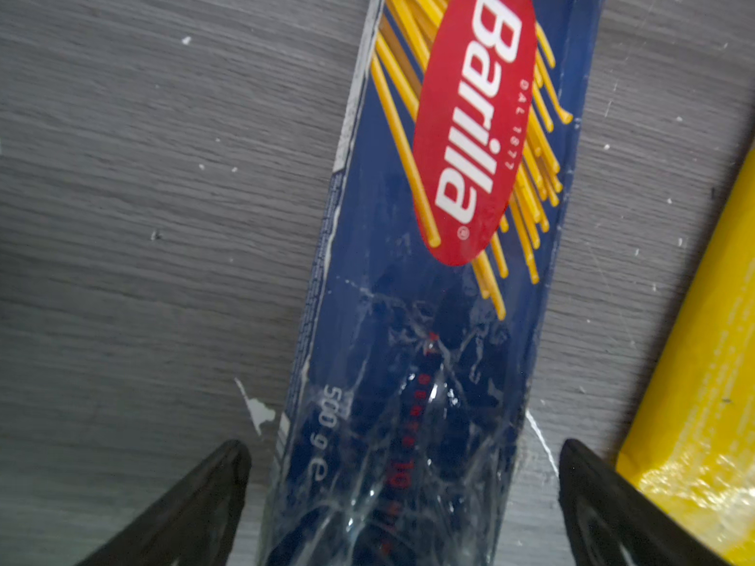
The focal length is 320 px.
gripper lateral delta to the narrow blue Barilla spaghetti box at (424, 299)	right by 0.8 centimeters
TCP to the narrow blue Barilla spaghetti box at (424, 299) along tool axis	1.5 centimeters
hand-cam up/down offset from the gripper axis to the narrow blue Barilla spaghetti box at (424, 299)	up by 4.3 centimeters
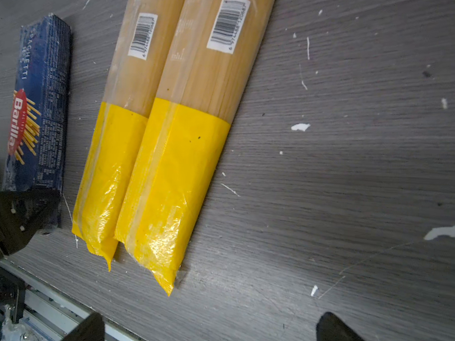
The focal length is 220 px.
gripper lateral delta to the narrow dark blue spaghetti box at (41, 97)	left by 22.1 centimeters
TCP to the narrow dark blue spaghetti box along tool axis	25.7 centimeters
hand-cam up/down offset from the gripper axis to the narrow dark blue spaghetti box	up by 6.3 centimeters
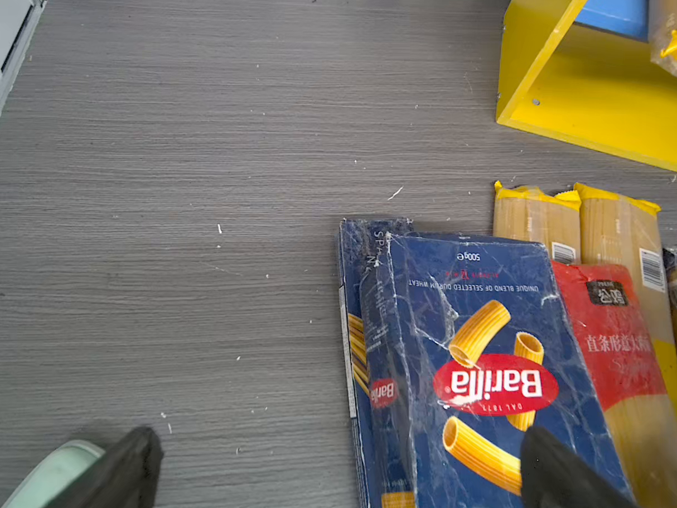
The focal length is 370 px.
gripper lateral delta to the narrow spaghetti box at (364, 322)	right by 2.6 centimeters
TCP to the narrow spaghetti box at (364, 322) along tool axis	16.4 centimeters
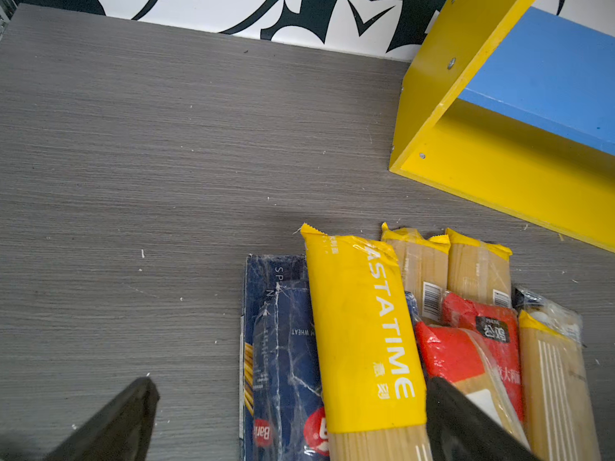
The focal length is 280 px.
gripper lateral delta to the bigger yellow-ended bag printed PASTATIME at (365, 342)	right by 6.1 centimeters
TCP to the bigger yellow-ended bag printed PASTATIME at (365, 342) along tool axis	9.3 centimeters
